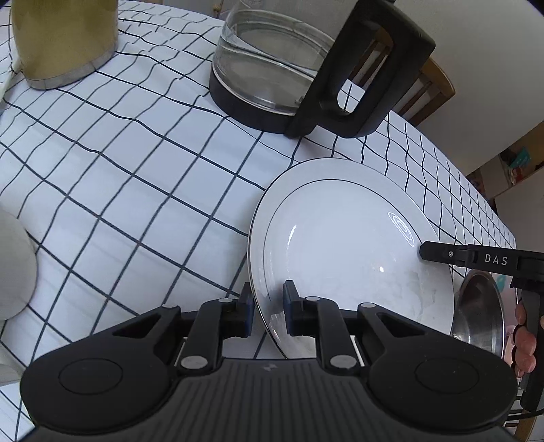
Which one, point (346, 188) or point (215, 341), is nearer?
point (215, 341)

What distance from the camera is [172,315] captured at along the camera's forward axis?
0.087 metres

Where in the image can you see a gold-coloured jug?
(65, 37)

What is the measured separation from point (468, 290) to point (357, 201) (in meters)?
0.187

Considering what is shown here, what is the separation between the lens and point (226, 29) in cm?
17.9

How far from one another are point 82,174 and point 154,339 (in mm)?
178

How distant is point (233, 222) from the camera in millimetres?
202

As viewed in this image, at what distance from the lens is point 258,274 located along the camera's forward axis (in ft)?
0.521

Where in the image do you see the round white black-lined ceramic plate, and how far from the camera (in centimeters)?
(343, 252), 20.1 centimeters

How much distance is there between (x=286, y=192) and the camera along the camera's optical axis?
0.627ft

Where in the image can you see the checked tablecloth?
(136, 190)

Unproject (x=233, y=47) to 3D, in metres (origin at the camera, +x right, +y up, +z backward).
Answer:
(-0.032, 0.159, -0.184)

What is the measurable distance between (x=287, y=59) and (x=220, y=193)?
12.9 cm

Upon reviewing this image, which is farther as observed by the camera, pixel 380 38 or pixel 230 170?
pixel 380 38

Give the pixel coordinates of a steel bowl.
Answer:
[483, 313]

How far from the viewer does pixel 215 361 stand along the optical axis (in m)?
0.061

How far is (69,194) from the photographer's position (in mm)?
160

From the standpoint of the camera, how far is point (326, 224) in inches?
7.95

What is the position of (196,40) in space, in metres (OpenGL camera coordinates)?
(-0.101, 0.258, -0.273)

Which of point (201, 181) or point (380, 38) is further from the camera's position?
point (380, 38)

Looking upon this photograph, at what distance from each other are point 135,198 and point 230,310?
13.1cm
